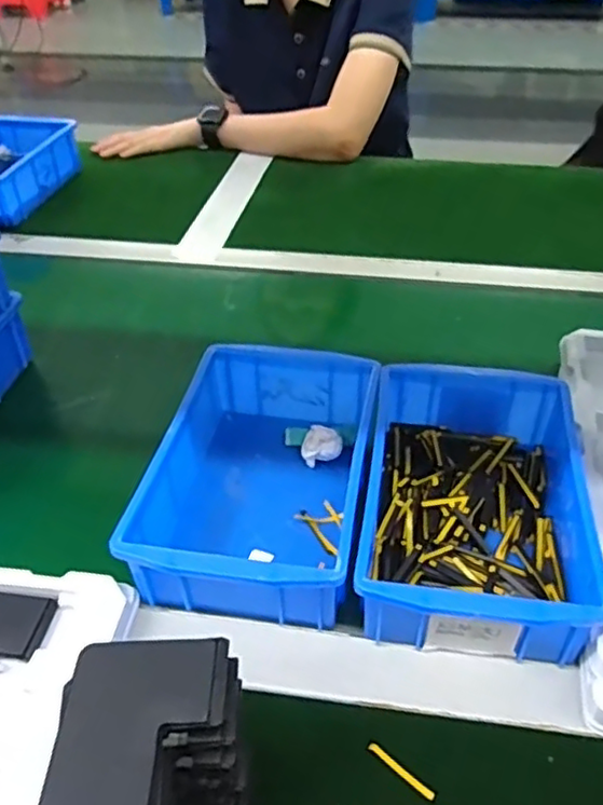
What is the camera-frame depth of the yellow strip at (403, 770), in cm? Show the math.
Opposite edges: (368, 744), (435, 800)
Real size parallel to the image plane ≈ 4.4 cm
Apparent size = √((435 - 368)² + (800 - 744)²) = 87 px
Focal length ≈ 680 px
Distance = focal length · real size / apparent size = 680 · 4.4 / 87 = 34.4 cm
